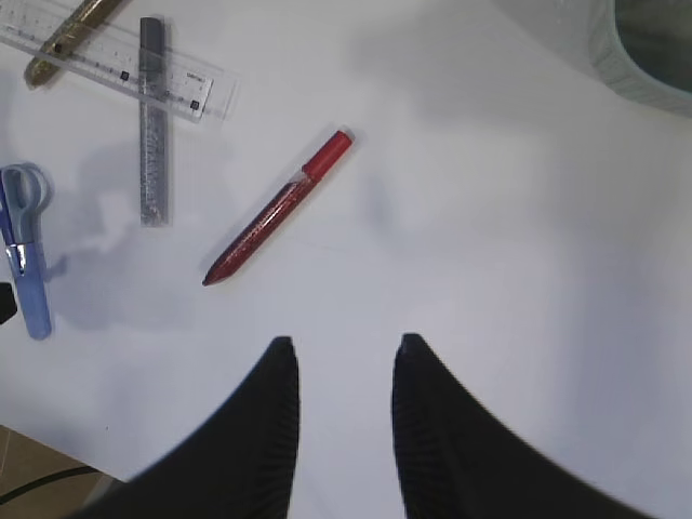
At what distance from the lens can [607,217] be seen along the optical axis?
296mm

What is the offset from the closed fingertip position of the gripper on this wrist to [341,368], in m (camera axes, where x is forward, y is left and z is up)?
(0.218, 0.003, -0.057)

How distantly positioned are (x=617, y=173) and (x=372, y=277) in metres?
0.150

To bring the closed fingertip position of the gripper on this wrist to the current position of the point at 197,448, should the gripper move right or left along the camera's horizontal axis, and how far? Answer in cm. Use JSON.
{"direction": "left", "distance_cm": 2.0}

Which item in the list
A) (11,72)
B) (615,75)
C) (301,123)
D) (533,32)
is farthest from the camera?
(11,72)

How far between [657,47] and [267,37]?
21.8 centimetres

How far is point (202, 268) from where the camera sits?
1.158 ft

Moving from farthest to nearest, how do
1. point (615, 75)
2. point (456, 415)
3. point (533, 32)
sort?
point (533, 32)
point (615, 75)
point (456, 415)

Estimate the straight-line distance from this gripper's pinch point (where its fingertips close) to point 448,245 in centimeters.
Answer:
20.5

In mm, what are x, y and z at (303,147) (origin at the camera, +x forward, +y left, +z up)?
(329, 28, 57)

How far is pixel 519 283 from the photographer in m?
0.310

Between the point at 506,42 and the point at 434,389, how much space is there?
0.843 ft

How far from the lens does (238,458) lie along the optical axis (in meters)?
0.073

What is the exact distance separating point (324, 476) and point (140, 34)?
0.305m

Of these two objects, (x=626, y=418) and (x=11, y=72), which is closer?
(x=626, y=418)

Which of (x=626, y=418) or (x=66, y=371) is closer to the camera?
(x=626, y=418)

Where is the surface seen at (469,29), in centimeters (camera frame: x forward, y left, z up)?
(30.1, -6.8, 11.8)

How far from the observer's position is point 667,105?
0.250m

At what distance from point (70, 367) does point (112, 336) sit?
0.043 m

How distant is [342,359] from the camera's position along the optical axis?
0.338 meters

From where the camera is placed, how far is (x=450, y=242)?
1.036ft

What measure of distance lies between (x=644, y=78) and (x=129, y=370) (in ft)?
1.149

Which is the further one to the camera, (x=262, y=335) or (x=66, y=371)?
(x=66, y=371)

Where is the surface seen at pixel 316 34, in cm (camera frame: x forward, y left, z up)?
(32.0, 1.9, 12.3)

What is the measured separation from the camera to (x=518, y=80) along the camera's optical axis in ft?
0.978

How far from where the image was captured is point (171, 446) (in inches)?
14.63

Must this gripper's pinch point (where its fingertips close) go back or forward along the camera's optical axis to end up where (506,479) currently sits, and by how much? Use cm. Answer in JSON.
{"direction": "back", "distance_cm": 5.4}
